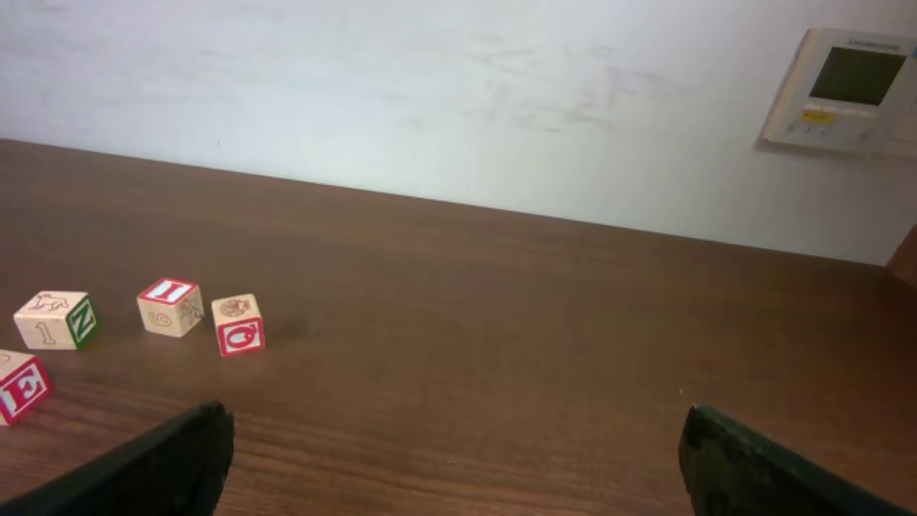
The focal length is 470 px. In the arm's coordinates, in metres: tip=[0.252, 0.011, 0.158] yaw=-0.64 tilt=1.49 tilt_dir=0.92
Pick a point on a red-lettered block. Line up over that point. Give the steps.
Red-lettered block: at (22, 387)
Going straight down, the gripper lands: below the image
Gap right in the image ≈ -0.238 m
Gap up in the image ≈ 0.131 m
Image right, in the arm's axes = (cos(yaw), sin(yaw)) = (cos(-0.64), sin(-0.64)) = (0.802, -0.597)
Image up, in the arm's axes = (-sin(yaw), cos(yaw)) = (0.597, 0.802)
Move = gap right · image right + gap up · image up = -0.238 · (0.802, -0.597) + 0.131 · (0.597, 0.802) = (-0.113, 0.247) m
New position = tip + move = (0.252, 0.011) + (-0.113, 0.247) = (0.139, 0.258) m
Length of the move = √((-0.113)² + 0.247²) = 0.272 m
Lined up already (within 0.02 m)? 0.272 ≥ 0.02, so no
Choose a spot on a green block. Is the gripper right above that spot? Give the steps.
Green block: at (59, 318)
Going straight down, the gripper lands: below the image
Gap right in the image ≈ -0.251 m
Gap up in the image ≈ 0.180 m
Image right, in the arm's axes = (cos(yaw), sin(yaw)) = (cos(-0.64), sin(-0.64)) = (0.802, -0.597)
Image up, in the arm's axes = (-sin(yaw), cos(yaw)) = (0.597, 0.802)
Move = gap right · image right + gap up · image up = -0.251 · (0.802, -0.597) + 0.180 · (0.597, 0.802) = (-0.094, 0.294) m
New position = tip + move = (0.252, 0.011) + (-0.094, 0.294) = (0.158, 0.305) m
Length of the move = √((-0.094)² + 0.294²) = 0.309 m
Lined up (within 0.02 m)? 0.309 ≥ 0.02, so no
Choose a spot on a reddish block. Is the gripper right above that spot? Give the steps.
Reddish block: at (238, 323)
Going straight down, the gripper lands: below the image
Gap right in the image ≈ -0.139 m
Gap up in the image ≈ 0.195 m
Image right, in the arm's axes = (cos(yaw), sin(yaw)) = (cos(-0.64), sin(-0.64)) = (0.802, -0.597)
Image up, in the arm's axes = (-sin(yaw), cos(yaw)) = (0.597, 0.802)
Move = gap right · image right + gap up · image up = -0.139 · (0.802, -0.597) + 0.195 · (0.597, 0.802) = (0.005, 0.239) m
New position = tip + move = (0.252, 0.011) + (0.005, 0.239) = (0.257, 0.250) m
Length of the move = √(0.005² + 0.239²) = 0.239 m
Lined up (within 0.02 m)? 0.239 ≥ 0.02, so no
